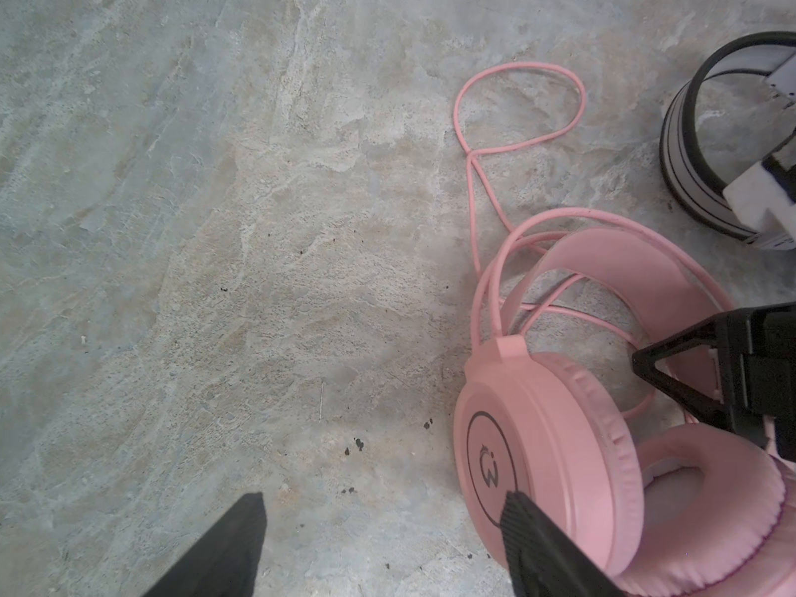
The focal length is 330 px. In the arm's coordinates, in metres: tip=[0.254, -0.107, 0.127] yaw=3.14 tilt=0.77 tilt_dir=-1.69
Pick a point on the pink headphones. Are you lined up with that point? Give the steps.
Pink headphones: pixel (749, 536)
Going straight down, the gripper lands at: (359, 464)
Gap right in the image ≈ 0.150 m
Gap up in the image ≈ -0.018 m
Image right, in the arm's axes = (cos(yaw), sin(yaw)) = (cos(3.14), sin(3.14)) = (-1.000, 0.002)
Image up, in the arm's axes = (-sin(yaw), cos(yaw)) = (-0.002, -1.000)
Move = gap right * image right + gap up * image up = 0.150 * (-1.000, 0.002) + (-0.018) * (-0.002, -1.000) = (-0.150, 0.018) m
New position = tip + move = (0.254, -0.107) + (-0.150, 0.018) = (0.104, -0.089) m
Distance to move = sqrt((-0.150)^2 + 0.018^2) = 0.151 m
Lined up (within 0.02 m)? 0.151 >= 0.02, so no
